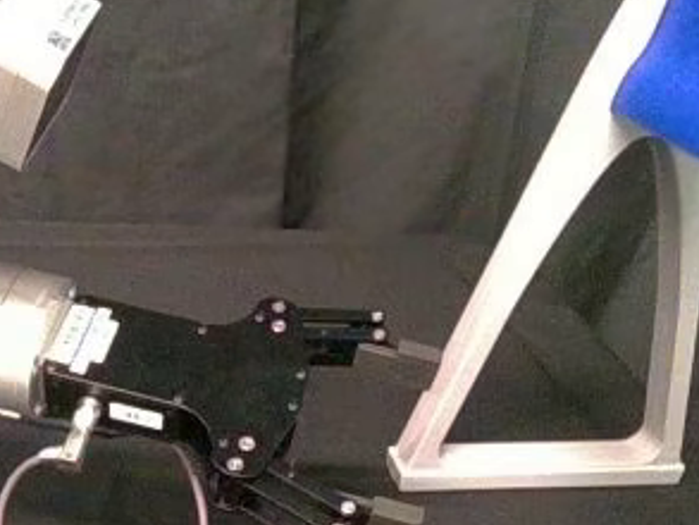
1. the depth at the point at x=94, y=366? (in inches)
I'd estimate 13.4 in.
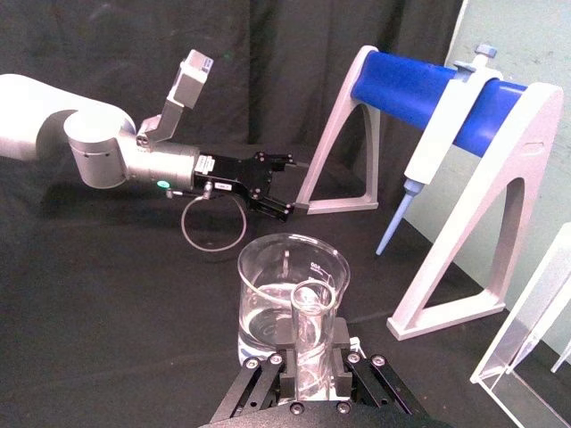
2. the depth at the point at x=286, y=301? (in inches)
I'd estimate 10.2 in.
